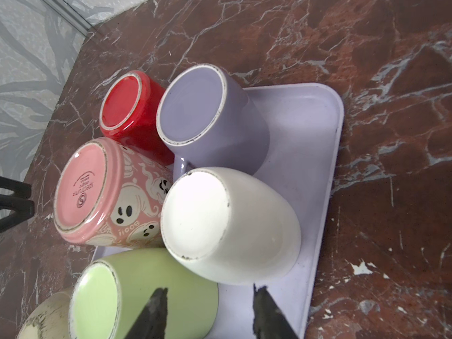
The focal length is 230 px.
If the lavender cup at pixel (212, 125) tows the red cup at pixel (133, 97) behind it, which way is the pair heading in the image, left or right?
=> right
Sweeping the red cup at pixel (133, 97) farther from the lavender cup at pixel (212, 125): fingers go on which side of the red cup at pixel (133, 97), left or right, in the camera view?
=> right
